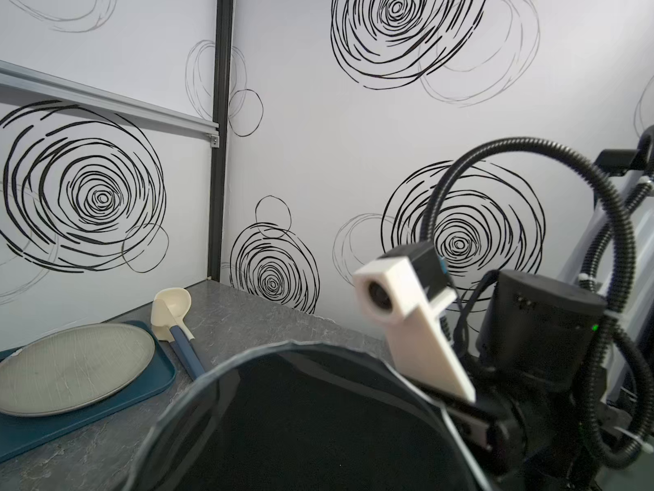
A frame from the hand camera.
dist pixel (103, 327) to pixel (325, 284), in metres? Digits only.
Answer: 0.501
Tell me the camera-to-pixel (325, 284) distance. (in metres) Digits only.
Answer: 0.761
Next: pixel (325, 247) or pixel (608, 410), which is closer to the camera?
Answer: pixel (608, 410)
